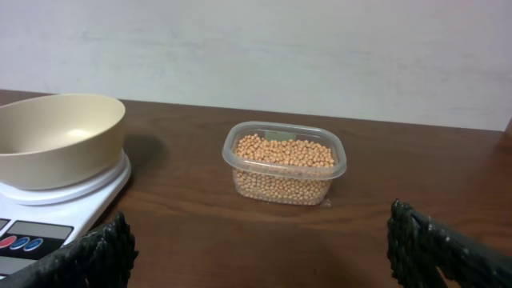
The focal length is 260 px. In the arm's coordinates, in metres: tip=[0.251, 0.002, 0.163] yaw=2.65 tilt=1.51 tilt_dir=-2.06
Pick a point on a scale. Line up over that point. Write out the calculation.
Scale: pixel (46, 216)
Spot straight below the gripper: below the image
Offset right in the image ≈ -0.221 m
Offset up in the image ≈ 0.142 m
Image right, in the arm's axes = (cos(yaw), sin(yaw)) = (cos(2.65), sin(2.65)) = (-0.882, 0.472)
Image up, in the arm's axes = (-sin(yaw), cos(yaw)) = (-0.472, -0.882)
Move = offset right * image right + offset up * image up = -0.221 * (-0.882, 0.472) + 0.142 * (-0.472, -0.882) = (0.128, -0.230) m
Target = tip + move = (0.251, 0.002) + (0.128, -0.230) = (0.379, -0.228) m
Length of the move = sqrt(0.128^2 + (-0.230)^2) = 0.263 m
Lined up to begin with (within 0.02 m)? 0.263 >= 0.02, so no
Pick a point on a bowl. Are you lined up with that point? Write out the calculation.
Bowl: pixel (62, 129)
Spot straight below the gripper: below the image
Offset right in the image ≈ -0.281 m
Offset up in the image ≈ 0.276 m
Image right, in the arm's axes = (cos(yaw), sin(yaw)) = (cos(2.65), sin(2.65)) = (-0.882, 0.472)
Image up, in the arm's axes = (-sin(yaw), cos(yaw)) = (-0.472, -0.882)
Move = offset right * image right + offset up * image up = -0.281 * (-0.882, 0.472) + 0.276 * (-0.472, -0.882) = (0.118, -0.376) m
Target = tip + move = (0.251, 0.002) + (0.118, -0.376) = (0.369, -0.374) m
Length of the move = sqrt(0.118^2 + (-0.376)^2) = 0.394 m
Lined up (within 0.02 m)? 0.394 >= 0.02, so no
